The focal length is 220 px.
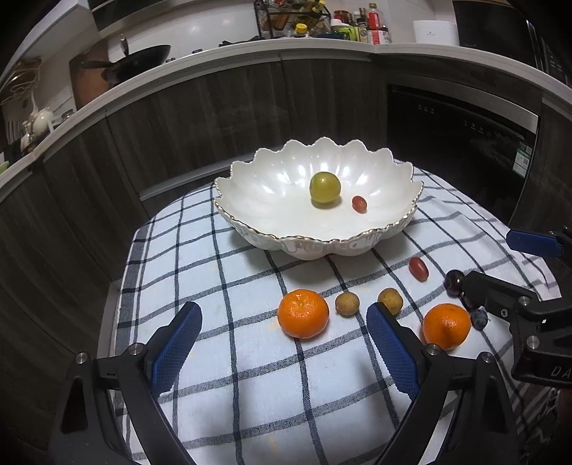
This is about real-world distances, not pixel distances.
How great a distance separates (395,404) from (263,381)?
0.364ft

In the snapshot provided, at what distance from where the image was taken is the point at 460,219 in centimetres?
24.8

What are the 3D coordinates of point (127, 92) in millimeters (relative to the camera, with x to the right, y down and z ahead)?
(-462, -449, 409)

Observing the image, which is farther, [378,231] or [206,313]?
[206,313]

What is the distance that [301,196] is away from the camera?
34.8 centimetres

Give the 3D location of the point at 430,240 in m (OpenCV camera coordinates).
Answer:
(0.192, -0.004, 0.243)

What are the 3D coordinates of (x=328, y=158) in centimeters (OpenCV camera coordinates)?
(8.2, -15.6, 37.6)

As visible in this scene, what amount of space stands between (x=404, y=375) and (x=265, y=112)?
74.0cm

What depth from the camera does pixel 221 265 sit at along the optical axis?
26.5 cm

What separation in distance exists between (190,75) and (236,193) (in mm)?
494

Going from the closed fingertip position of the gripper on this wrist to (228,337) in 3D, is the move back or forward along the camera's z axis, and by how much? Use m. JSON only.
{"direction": "forward", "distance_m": 0.061}

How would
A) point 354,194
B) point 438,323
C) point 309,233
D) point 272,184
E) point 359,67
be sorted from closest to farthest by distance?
point 438,323, point 309,233, point 354,194, point 272,184, point 359,67

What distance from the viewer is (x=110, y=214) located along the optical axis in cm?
63.3

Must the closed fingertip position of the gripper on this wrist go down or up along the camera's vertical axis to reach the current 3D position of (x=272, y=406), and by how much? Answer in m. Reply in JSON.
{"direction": "down", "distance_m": 0.094}

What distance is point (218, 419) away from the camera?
132 mm

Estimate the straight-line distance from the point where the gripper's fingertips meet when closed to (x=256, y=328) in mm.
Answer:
85

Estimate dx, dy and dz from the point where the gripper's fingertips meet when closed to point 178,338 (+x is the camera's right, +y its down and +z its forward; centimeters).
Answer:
(-4.4, 0.5, -5.1)

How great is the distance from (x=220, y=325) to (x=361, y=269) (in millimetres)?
162

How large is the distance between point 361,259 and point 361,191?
5.65 inches

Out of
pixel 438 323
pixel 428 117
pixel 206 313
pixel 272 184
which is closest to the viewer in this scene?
pixel 438 323

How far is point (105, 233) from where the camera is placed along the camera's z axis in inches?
26.15

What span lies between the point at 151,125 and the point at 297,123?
48.9cm

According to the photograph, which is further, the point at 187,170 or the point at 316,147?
the point at 187,170

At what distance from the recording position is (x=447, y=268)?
208 mm

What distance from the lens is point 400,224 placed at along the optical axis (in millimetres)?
197

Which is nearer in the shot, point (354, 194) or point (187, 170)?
point (354, 194)

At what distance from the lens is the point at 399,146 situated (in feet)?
2.322
